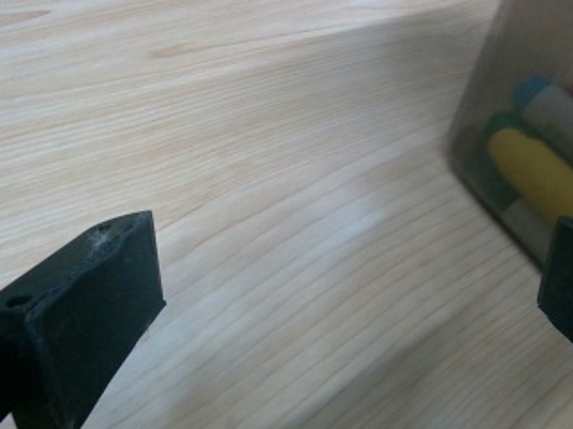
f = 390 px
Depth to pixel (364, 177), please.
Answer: 16.0 cm
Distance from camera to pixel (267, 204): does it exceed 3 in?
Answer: yep
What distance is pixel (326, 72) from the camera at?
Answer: 19.6 cm
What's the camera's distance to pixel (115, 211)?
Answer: 14.6 cm
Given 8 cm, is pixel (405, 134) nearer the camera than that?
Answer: nope
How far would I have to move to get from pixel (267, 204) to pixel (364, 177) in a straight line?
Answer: 4.2 cm
